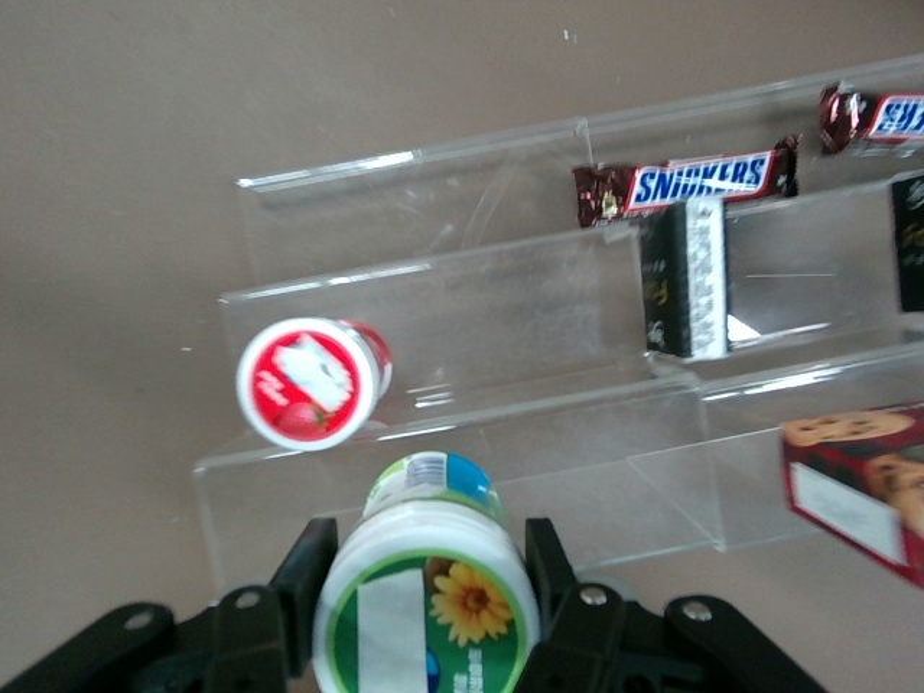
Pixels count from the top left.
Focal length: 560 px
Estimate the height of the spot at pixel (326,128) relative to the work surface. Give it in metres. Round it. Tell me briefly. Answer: It's 0.00 m up.
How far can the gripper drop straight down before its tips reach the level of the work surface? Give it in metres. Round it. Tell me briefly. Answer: The tips are 0.24 m up.
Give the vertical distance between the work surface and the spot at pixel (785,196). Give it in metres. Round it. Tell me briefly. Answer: Its height is 0.04 m.
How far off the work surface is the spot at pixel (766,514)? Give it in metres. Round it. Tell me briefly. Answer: It's 0.14 m up.
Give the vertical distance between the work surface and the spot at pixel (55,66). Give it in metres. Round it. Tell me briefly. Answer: Its height is 0.00 m.
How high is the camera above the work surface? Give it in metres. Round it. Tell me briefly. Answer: It's 0.39 m up.
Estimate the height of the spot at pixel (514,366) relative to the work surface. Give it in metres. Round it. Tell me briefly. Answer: It's 0.07 m up.
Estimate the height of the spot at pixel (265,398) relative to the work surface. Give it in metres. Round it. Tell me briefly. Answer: Its height is 0.17 m.
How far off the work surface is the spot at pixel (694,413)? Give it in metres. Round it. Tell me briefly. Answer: It's 0.14 m up.
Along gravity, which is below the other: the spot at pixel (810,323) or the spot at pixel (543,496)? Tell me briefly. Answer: The spot at pixel (810,323) is lower.
